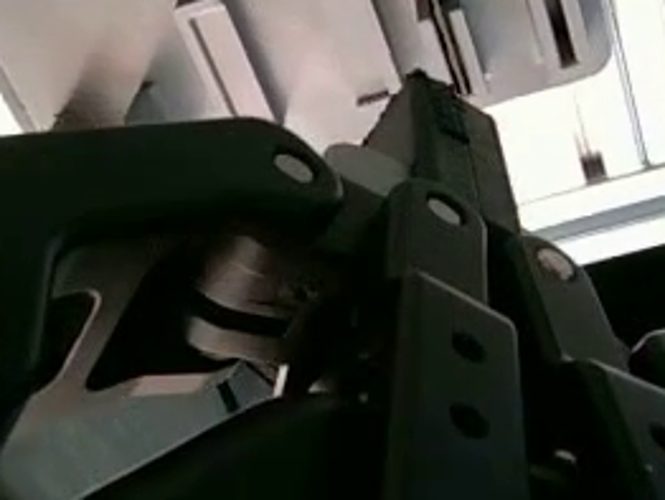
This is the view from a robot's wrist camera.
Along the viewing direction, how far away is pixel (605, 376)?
4.1 inches
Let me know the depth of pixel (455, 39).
12.7 inches
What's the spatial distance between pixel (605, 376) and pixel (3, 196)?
2.4 inches
